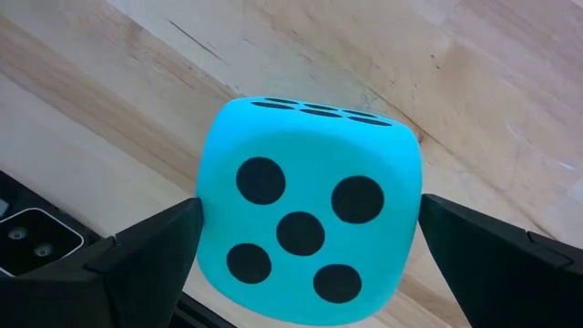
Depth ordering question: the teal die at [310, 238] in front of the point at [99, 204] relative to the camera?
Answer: Yes.
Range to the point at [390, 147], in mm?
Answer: Approx. 101 mm.
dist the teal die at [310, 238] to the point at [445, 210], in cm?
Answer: Approx. 4.6 cm.
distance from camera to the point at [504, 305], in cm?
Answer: Approx. 7.2 cm.
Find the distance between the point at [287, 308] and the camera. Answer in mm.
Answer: Approx. 114 mm.
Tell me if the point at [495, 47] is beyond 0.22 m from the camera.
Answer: No.
